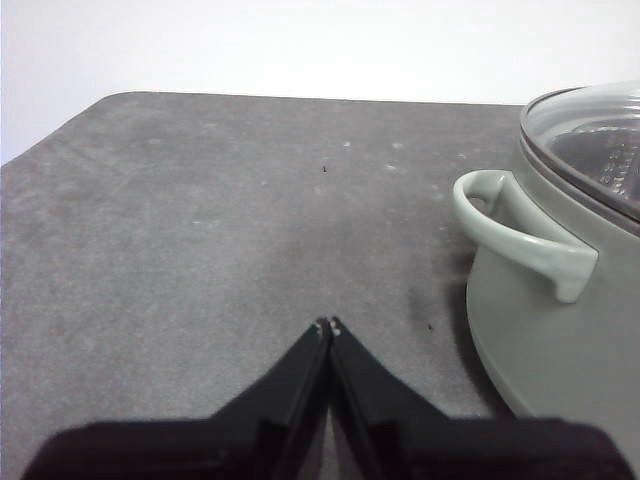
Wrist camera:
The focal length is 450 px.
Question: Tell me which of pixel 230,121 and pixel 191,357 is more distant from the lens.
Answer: pixel 230,121

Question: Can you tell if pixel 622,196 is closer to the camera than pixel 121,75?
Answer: yep

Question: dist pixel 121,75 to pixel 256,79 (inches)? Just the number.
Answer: 8.4

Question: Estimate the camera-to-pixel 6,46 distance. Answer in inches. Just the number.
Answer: 27.5

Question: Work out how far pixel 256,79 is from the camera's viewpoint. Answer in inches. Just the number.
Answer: 28.6

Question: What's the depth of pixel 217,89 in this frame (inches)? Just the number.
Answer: 28.9

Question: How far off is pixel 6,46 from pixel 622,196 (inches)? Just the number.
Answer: 33.6

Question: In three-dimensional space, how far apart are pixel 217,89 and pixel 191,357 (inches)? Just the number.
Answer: 22.2

